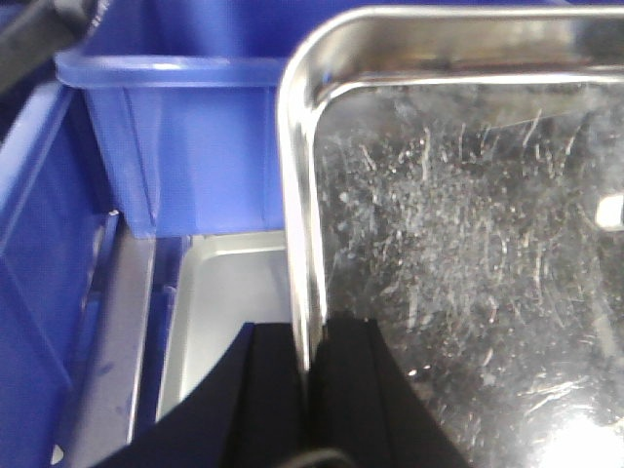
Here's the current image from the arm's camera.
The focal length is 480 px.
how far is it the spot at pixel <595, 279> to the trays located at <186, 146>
278mm
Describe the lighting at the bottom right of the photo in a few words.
Bright, overexposed glare
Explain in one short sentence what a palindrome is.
A palindrome is a word or phrase that reads the same forwards and backwards.
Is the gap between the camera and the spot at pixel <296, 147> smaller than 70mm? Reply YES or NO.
NO
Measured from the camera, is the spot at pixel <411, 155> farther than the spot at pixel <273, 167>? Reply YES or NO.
NO
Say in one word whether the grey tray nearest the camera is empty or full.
Empty
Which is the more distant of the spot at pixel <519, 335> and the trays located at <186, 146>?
The trays located at <186, 146>
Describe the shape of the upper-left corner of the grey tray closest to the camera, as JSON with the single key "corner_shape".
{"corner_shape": "rounded"}
